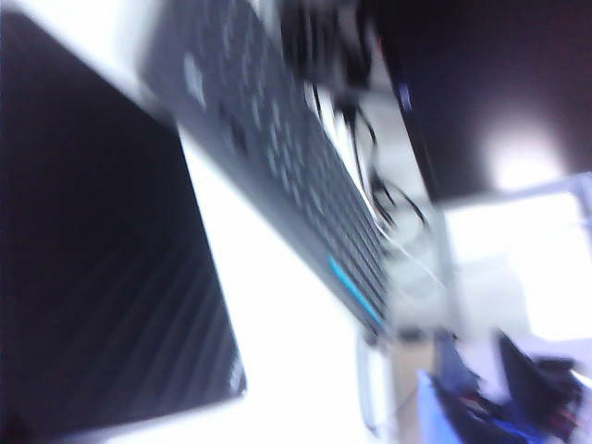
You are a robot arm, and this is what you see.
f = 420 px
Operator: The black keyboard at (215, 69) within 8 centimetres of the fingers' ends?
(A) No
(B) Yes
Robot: (A)
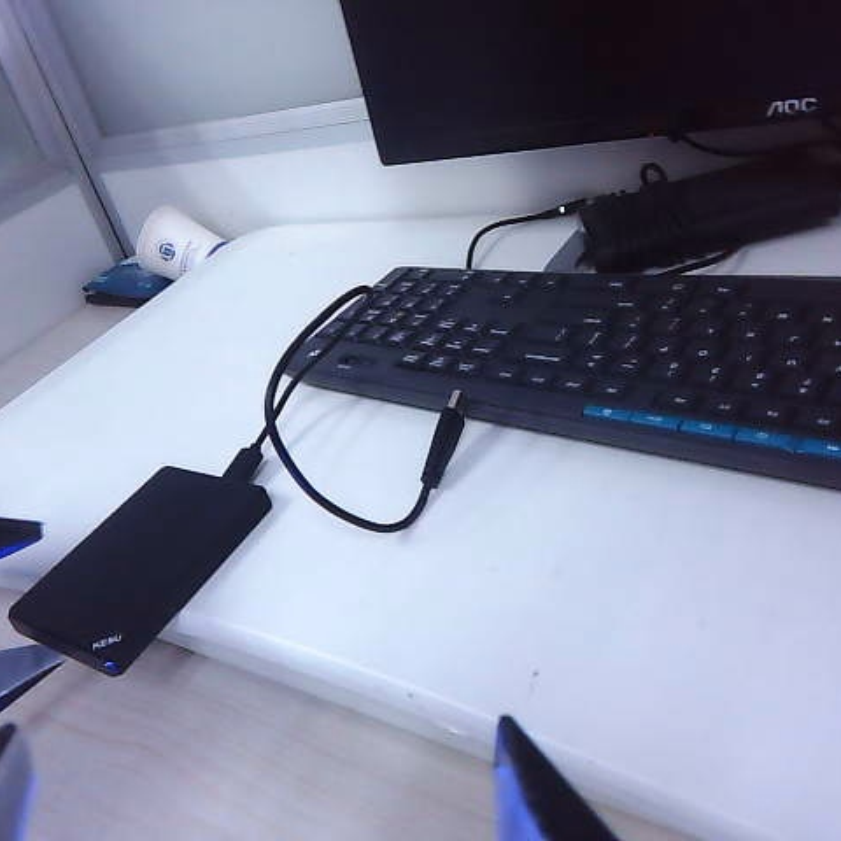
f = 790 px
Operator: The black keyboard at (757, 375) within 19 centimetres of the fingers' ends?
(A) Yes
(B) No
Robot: (B)
